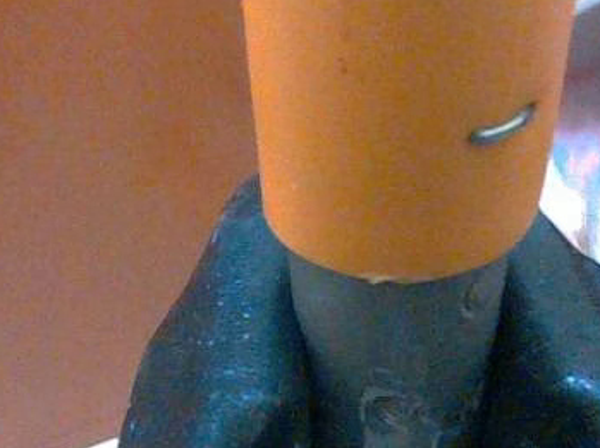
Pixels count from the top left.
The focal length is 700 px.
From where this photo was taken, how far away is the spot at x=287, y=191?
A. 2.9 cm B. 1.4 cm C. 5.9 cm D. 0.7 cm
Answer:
C
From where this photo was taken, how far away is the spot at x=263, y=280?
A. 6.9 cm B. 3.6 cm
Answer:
A
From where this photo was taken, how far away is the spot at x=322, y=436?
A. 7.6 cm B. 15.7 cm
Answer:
A
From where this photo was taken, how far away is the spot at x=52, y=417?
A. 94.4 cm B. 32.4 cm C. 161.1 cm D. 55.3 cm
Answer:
A
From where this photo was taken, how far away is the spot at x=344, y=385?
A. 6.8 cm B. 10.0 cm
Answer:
A
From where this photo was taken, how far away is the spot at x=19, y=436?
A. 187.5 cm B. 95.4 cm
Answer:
B
